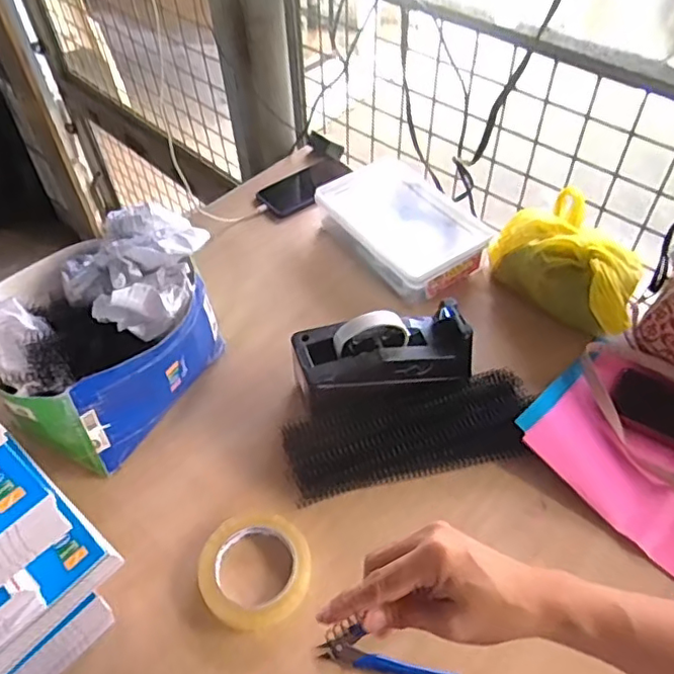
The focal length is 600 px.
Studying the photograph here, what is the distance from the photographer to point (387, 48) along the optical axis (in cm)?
87.3

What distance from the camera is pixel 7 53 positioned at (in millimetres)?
1783

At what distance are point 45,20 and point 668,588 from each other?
1985 millimetres

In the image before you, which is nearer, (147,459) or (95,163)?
(147,459)

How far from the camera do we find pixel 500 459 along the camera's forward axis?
660mm

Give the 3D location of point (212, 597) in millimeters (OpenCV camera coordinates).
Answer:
(-119, 248, 573)

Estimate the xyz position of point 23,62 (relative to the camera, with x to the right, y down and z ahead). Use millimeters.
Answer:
(-926, -812, 1773)

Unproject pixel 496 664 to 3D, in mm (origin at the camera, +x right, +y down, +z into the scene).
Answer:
(141, 291, 535)

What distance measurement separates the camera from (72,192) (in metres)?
2.061

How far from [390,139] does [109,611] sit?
31.09 inches

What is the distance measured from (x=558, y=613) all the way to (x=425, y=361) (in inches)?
13.97

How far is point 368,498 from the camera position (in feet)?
2.060

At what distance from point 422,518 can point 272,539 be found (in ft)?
0.509

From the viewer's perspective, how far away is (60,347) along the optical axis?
25.52 inches

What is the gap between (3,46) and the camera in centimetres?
176.9

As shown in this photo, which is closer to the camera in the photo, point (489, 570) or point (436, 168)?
point (489, 570)

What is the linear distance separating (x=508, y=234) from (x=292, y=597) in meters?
0.532

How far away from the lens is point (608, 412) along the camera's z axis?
69.3 cm

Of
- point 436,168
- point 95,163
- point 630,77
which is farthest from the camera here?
point 95,163

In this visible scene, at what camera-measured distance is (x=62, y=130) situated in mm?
2010

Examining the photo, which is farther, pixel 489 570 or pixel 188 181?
pixel 188 181

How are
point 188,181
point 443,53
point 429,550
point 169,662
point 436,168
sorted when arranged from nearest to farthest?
point 429,550 → point 169,662 → point 443,53 → point 436,168 → point 188,181

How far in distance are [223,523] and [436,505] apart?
22.4 centimetres
